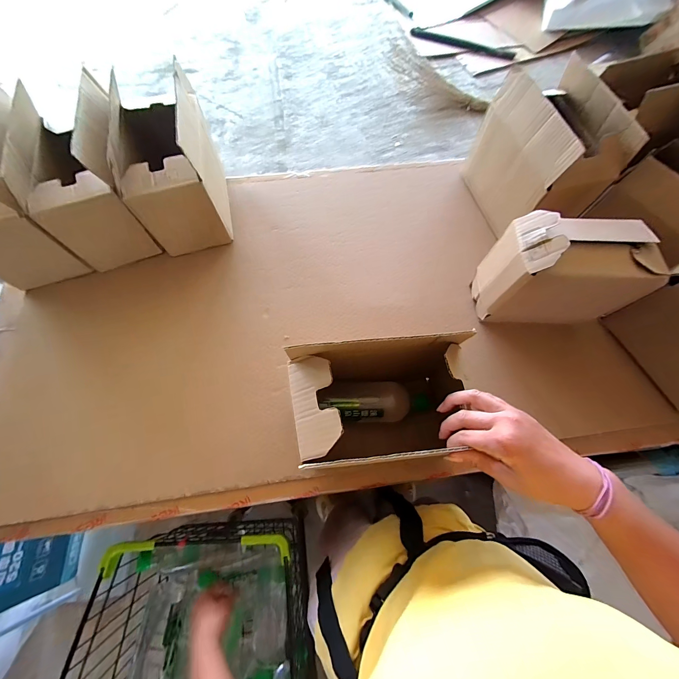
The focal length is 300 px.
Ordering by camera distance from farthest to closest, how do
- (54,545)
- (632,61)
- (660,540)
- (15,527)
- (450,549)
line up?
(54,545) > (632,61) > (15,527) > (450,549) > (660,540)

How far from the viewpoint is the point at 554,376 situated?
546mm

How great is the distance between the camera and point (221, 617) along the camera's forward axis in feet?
1.45

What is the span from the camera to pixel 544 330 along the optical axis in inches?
22.39

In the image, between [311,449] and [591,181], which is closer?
[311,449]

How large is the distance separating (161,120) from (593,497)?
2.627ft

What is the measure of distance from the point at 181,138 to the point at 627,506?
698mm

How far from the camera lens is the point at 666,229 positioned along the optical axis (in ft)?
1.77

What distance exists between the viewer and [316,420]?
13.65 inches

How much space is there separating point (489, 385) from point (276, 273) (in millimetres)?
474

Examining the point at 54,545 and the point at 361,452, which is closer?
the point at 361,452

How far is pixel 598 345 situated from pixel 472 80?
94.40 inches

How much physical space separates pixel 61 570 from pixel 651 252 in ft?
5.45

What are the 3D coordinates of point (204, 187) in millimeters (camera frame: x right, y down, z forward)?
(-230, -258, 510)

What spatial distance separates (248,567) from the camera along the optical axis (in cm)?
68.9

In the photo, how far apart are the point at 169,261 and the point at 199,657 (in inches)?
25.75

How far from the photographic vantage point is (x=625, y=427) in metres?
0.52

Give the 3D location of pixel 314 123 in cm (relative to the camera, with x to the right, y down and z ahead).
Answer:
(-15.6, -135.4, 188.2)

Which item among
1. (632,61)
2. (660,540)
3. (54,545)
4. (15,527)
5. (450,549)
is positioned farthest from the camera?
(54,545)

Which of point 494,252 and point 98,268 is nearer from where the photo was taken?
point 494,252

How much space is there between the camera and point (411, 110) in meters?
1.93

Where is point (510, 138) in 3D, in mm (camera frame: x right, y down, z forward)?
(316, -371, 555)

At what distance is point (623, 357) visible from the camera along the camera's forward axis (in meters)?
0.56
